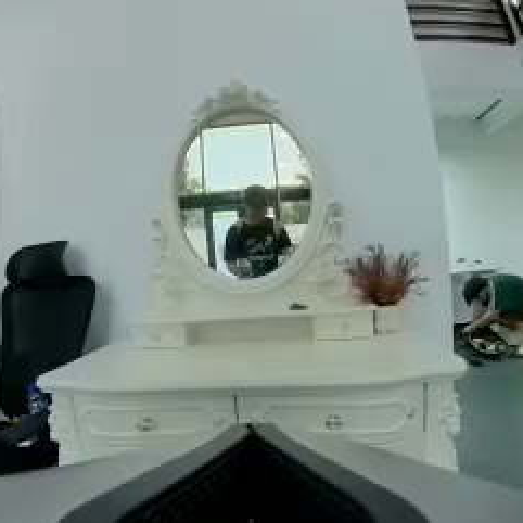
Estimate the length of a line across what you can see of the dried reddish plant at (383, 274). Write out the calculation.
True size: about 20.4 cm
Edge pixels: (354, 286), (417, 261)
Size in the image = sqrt((417 - 354)^2 + (286 - 261)^2) = 68 px
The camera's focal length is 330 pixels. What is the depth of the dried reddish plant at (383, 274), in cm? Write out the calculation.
Distance = focal length * true size / size in the image = 330 * 20.4 / 68 = 99.0 cm
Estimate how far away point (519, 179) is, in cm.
345.0
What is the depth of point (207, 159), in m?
1.106
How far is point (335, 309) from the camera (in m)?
0.941
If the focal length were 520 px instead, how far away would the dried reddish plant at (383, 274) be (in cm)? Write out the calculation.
Distance = focal length * true size / size in the image = 520 * 20.4 / 68 = 156.0 cm
